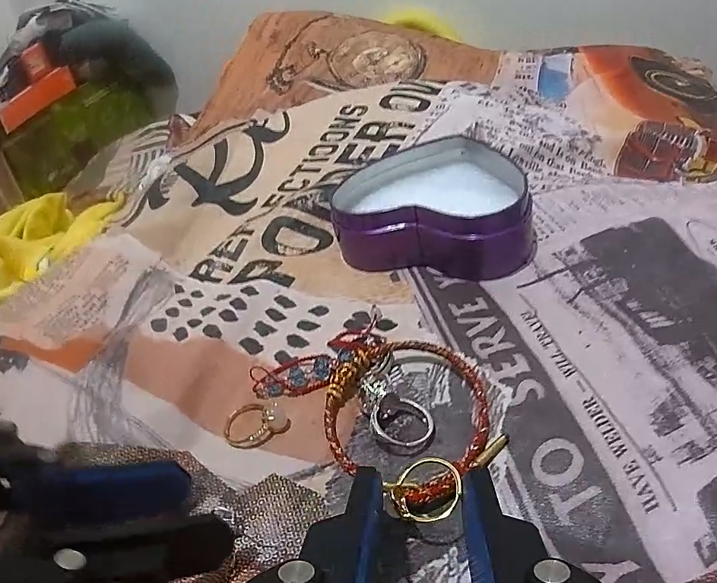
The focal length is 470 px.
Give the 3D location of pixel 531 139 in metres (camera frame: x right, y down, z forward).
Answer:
(0.125, -0.118, 0.323)

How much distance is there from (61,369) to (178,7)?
170.7 centimetres

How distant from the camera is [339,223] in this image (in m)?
0.234

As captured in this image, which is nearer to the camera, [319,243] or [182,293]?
[182,293]

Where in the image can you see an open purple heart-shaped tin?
(430, 246)

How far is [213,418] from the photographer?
0.568 ft

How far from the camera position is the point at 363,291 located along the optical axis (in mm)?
226

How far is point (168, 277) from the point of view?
0.831 ft

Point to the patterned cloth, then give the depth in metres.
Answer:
(696, 337), 0.149 metres

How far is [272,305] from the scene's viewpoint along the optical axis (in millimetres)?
225

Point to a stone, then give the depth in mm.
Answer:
[255,429], 167 mm

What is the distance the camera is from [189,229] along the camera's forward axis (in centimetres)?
28.6

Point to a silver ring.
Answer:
(404,432)

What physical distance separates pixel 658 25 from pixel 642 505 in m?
1.481

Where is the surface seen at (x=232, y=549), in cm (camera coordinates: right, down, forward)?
(-3.8, 7.1, 11.5)

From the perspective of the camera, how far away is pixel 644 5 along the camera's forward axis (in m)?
0.992

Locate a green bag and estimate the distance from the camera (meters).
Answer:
(80, 125), 1.353 meters

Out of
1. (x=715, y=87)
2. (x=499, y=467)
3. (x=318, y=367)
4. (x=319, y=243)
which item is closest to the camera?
(x=499, y=467)

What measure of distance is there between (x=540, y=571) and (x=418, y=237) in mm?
173

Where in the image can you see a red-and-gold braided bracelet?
[483,391]

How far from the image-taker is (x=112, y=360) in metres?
0.184

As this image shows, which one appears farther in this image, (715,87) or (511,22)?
(511,22)

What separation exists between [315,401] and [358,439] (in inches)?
1.04
